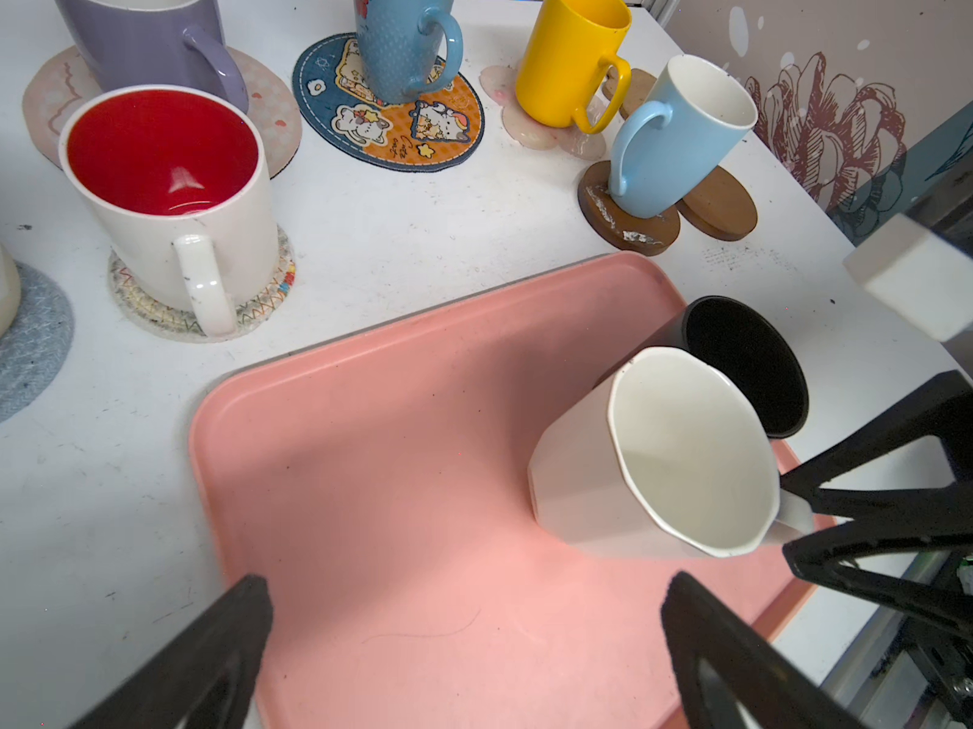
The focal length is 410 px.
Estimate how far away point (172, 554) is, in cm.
20.2
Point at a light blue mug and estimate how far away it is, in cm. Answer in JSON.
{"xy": [695, 115], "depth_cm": 30.7}
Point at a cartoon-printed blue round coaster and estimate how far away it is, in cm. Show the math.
Location: (419, 135)
Opposite edges: (293, 72), (479, 142)
Span in the image = sqrt((479 - 293)^2 + (142 - 72)^2) = 199 px
Physical span: about 17.6 cm
Depth = focal length * physical span / span in the image = 410 * 17.6 / 199 = 36.3 cm
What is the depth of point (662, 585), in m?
0.260
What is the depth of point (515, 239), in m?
0.359
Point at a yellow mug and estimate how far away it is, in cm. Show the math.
Location: (578, 34)
Opposite edges: (526, 52), (630, 71)
Span in the image = sqrt((630 - 526)^2 + (71 - 52)^2) = 106 px
Physical span: about 10.1 cm
Depth = focal length * physical span / span in the image = 410 * 10.1 / 106 = 39.1 cm
